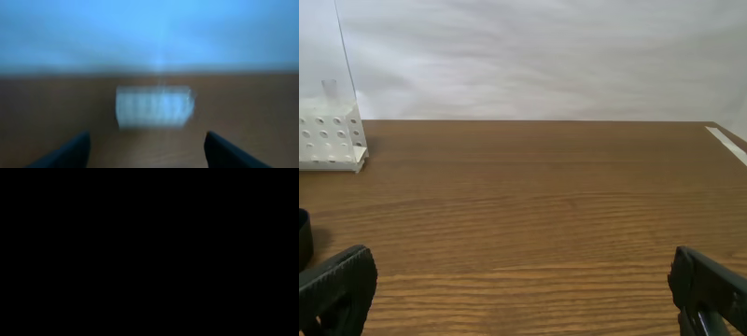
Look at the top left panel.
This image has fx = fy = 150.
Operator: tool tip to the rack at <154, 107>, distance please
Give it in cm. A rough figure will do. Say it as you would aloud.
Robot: twenty-five centimetres
